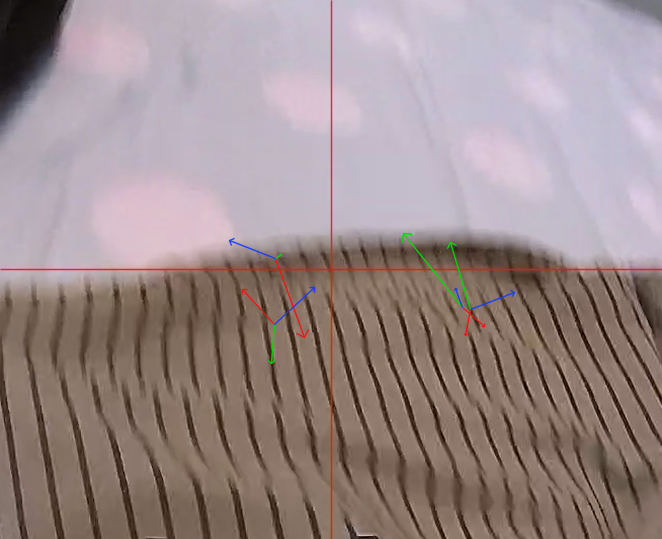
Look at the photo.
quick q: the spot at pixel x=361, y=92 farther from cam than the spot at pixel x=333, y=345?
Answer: Yes
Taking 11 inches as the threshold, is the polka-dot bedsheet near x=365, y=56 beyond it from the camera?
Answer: Yes
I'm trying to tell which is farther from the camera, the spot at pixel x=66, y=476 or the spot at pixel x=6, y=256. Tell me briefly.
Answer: Looks like the spot at pixel x=6, y=256.
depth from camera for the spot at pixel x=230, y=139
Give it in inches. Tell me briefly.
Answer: Estimated at 17.1 inches.
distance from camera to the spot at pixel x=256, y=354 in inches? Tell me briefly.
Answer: 12.4 inches.
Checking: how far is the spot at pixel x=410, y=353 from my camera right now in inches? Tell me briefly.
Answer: Around 13.5 inches.
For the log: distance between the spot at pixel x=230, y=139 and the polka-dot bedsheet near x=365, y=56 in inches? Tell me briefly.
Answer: 7.8 inches or so.
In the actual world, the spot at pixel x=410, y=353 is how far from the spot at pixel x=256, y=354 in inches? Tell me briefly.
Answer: Best guess: 2.9 inches.
